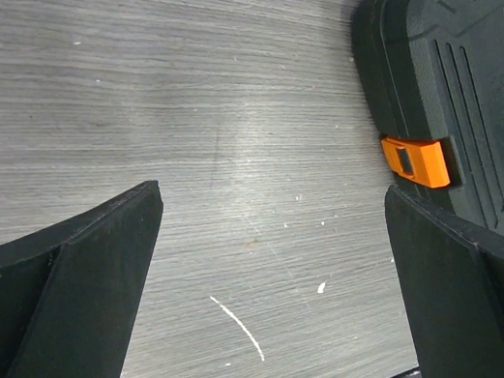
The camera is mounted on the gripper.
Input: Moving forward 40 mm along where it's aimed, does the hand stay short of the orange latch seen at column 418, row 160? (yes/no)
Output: yes
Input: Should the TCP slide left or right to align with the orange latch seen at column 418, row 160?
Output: right
